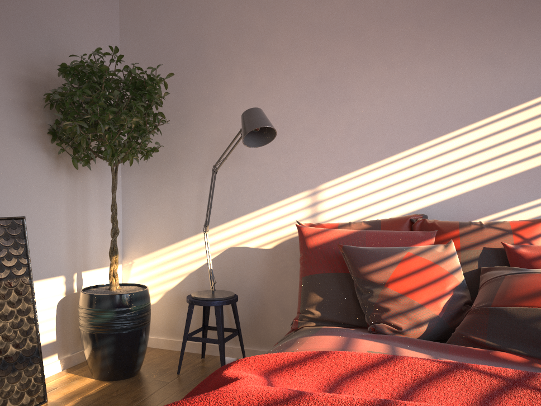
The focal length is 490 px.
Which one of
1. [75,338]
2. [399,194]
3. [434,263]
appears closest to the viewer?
[434,263]

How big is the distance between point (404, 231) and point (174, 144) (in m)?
1.78

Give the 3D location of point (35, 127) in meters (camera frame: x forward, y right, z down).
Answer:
(2.98, -1.41, -0.45)

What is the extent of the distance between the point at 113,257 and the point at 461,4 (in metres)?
2.56

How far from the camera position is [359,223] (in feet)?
9.47

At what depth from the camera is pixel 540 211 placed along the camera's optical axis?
278 centimetres

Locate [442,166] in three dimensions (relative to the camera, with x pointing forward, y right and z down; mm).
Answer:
(2955, 1017, -215)

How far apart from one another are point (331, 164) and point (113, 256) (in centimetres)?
149

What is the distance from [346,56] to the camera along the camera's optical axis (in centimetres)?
315

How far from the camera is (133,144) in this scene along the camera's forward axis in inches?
117

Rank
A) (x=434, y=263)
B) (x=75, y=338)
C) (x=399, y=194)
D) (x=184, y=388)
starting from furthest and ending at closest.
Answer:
(x=75, y=338) → (x=399, y=194) → (x=184, y=388) → (x=434, y=263)

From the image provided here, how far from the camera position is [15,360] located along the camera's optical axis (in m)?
2.51

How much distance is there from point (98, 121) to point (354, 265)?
1.69 meters

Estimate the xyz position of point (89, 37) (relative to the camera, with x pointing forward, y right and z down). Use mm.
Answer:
(3425, -1239, -1130)

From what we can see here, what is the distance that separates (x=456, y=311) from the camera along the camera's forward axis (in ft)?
7.08

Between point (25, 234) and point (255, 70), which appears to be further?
point (255, 70)

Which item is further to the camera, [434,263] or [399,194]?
[399,194]

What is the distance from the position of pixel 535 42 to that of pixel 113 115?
235 cm

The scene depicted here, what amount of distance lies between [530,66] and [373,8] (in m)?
0.96

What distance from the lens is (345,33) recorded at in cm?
315

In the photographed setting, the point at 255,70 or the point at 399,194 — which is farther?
the point at 255,70

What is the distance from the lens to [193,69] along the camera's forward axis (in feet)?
11.6

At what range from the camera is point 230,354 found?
3427mm
